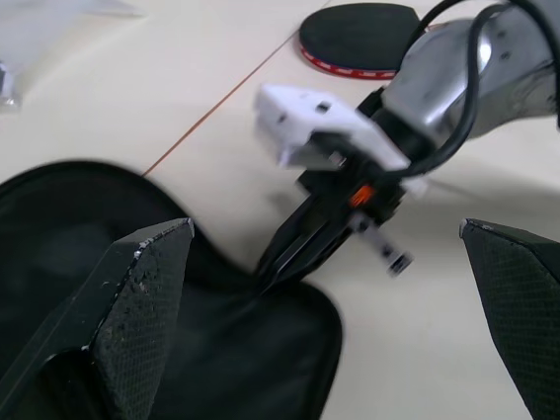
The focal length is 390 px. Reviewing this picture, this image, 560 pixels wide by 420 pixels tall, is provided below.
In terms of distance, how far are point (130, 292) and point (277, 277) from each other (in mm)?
182

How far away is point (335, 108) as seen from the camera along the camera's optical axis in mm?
192

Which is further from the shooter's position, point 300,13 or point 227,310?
point 300,13

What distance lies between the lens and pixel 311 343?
24.2cm

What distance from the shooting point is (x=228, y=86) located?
0.404 metres

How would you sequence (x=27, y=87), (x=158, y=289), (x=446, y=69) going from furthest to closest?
1. (x=27, y=87)
2. (x=446, y=69)
3. (x=158, y=289)

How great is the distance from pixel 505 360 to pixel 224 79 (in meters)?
0.387

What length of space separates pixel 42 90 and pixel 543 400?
0.476m

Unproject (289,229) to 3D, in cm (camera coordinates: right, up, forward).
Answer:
(0.6, -1.2, 23.9)

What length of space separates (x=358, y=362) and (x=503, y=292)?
0.561ft

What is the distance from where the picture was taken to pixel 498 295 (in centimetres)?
8.3

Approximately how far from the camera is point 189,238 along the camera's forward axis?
0.326 feet

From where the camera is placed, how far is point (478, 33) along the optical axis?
19.0cm

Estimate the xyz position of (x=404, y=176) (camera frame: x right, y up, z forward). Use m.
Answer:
(0.059, 0.016, 0.184)

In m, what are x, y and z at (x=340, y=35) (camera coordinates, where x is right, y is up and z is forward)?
(0.070, 0.203, 0.444)

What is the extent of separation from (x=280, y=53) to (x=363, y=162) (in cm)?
29.6

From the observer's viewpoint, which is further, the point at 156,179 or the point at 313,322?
the point at 156,179

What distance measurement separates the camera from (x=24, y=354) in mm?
58

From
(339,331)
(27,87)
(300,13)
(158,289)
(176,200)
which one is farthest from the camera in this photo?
(300,13)

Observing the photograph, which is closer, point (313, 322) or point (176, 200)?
point (313, 322)

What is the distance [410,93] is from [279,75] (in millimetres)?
232

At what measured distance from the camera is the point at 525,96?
196mm

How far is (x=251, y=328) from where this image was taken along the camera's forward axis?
0.247 meters
